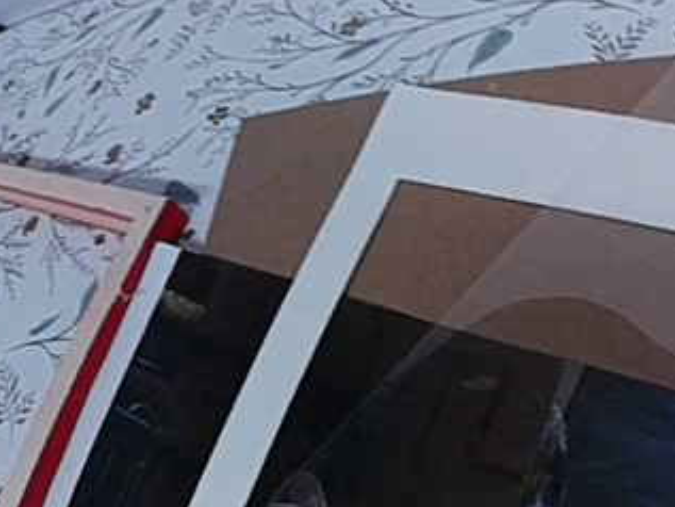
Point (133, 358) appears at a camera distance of 0.340 m.
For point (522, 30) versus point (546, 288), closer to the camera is point (546, 288).
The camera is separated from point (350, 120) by 0.351 m.
